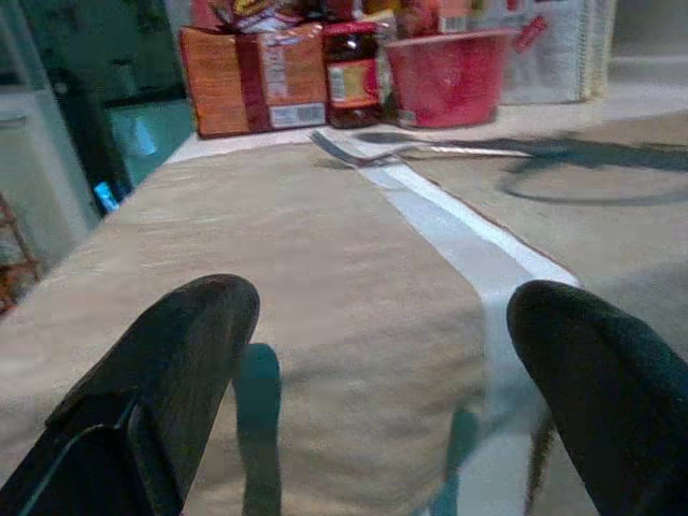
(1) Which is more close to camera, pixel (468,92) or pixel (220,83)?
Solution: Pixel (468,92) is closer.
(2) Say the depth of pixel (173,183). In centimeters, please.
Solution: The depth is 33.8 centimetres.
(3) Camera-to-pixel (310,262) range? In centimeters, please.
Solution: 18.4 centimetres from the camera.
(4) Find the distance between pixel (376,51) and pixel (214,288). In centimeters, please.
Solution: Around 44.2 centimetres, point to point.
(5) Please report the distance between the lens and pixel (214,288). In centimeters, please.
Solution: Pixel (214,288) sits about 8.8 centimetres away.
(6) Where along the depth axis is pixel (376,51), counting from the camera? In centimeters, please.
Solution: The camera is 46.3 centimetres from pixel (376,51).
(7) What distance is pixel (70,307) from the camera at? In centimeters, please.
Solution: About 16.8 centimetres from the camera.
